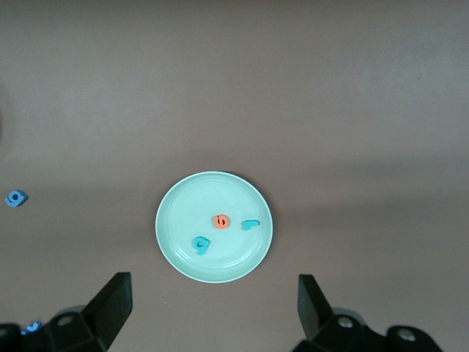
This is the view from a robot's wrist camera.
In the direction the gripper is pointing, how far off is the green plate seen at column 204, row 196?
around 12.8in
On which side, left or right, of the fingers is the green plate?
left
